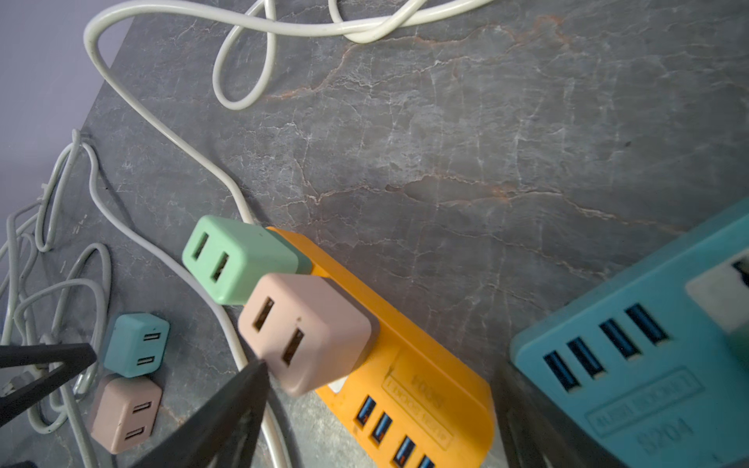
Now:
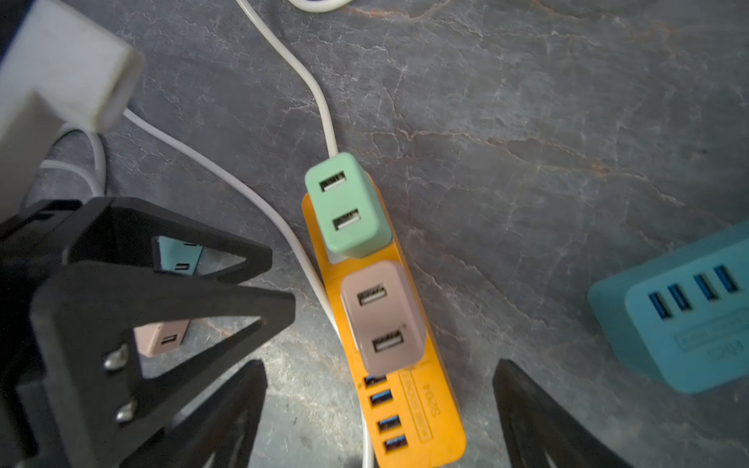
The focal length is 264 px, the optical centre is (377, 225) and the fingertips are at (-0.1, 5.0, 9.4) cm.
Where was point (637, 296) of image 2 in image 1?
[529, 360]
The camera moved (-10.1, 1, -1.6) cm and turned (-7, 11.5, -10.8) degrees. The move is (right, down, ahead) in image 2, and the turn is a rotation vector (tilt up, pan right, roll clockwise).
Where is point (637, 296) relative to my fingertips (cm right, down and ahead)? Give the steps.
In image 1: (529, 360)
Lens distortion: small
Corrected for the turn = (529, 360) rotated by (7, -11.5, 10.8) degrees = (438, 331)
Disparity in x = 438 - 637 = -199 px
Pixels from centre = 438 - 377 = 61 px
Depth = (focal length × move right - pixels from centre × move ahead) / disparity = (264 × (-10.1) - 61 × (-1.6)) / (-199) = (-2666.4 - (-97.6)) / (-199) = -2568.8 / (-199) = 12.9 cm
Right of the camera ≈ 12.7 cm
Down from the camera ≈ 3.3 cm
From the fingertips = (right, down, depth) - fingertips = (12.7, 3.3, 12.9) - (-0.1, 5.0, 9.4) = (12.8, -1.7, 3.5) cm
Is that point where the fingertips would close? no
